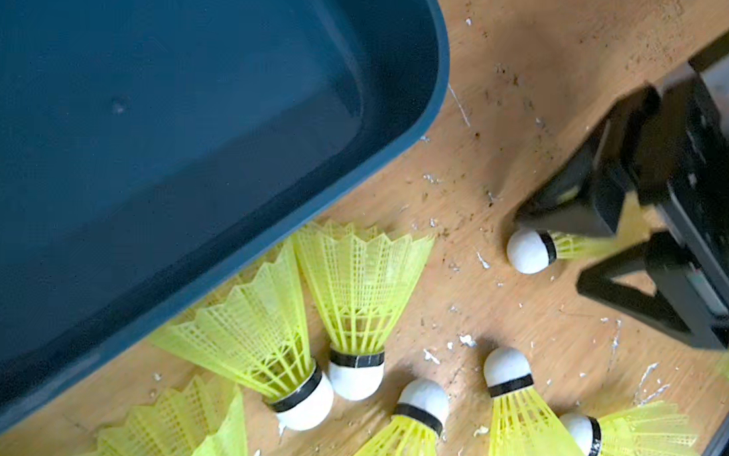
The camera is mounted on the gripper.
### Does the camera see pixel 320,50 at a greater distance than pixel 520,20? Return a boolean.
false

### From where this photo was taken, how far away is pixel 369,206 in millimeters?
The depth is 243 mm.

### Determine the distance from pixel 554,159 to pixel 253,271. (in millimeters)
About 215 mm.

